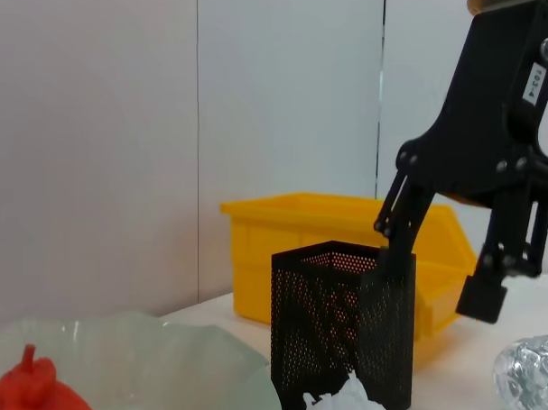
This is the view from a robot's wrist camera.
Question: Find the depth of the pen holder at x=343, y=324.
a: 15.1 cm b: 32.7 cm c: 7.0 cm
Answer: b: 32.7 cm

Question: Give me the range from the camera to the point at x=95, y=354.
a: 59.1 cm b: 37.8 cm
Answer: b: 37.8 cm

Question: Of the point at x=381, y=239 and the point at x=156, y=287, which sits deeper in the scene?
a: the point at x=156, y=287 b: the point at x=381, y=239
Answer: a: the point at x=156, y=287

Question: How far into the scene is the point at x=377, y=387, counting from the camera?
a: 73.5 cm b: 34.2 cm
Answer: b: 34.2 cm

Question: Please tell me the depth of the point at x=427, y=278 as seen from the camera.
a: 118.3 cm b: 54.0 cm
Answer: b: 54.0 cm

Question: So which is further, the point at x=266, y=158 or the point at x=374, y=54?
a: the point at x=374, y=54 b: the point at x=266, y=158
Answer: a: the point at x=374, y=54

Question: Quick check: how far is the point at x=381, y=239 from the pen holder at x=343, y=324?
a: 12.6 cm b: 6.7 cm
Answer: a: 12.6 cm

